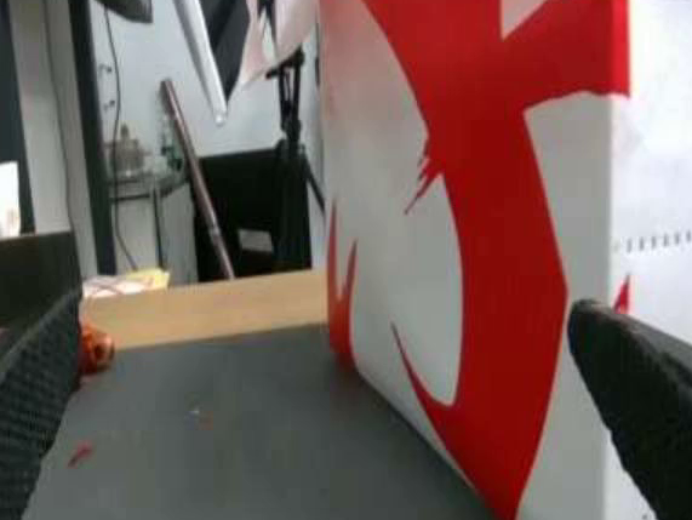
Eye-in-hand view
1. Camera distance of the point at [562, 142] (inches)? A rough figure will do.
About 8 in from the camera.
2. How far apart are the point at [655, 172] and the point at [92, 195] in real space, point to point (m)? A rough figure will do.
Looks like 1.30 m.
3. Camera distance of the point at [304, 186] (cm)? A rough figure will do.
About 226 cm from the camera.
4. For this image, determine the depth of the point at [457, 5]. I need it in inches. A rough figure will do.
The point at [457, 5] sits about 9 in away.
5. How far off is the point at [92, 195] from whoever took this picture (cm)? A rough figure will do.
130 cm.
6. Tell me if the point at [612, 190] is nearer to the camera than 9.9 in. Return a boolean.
True
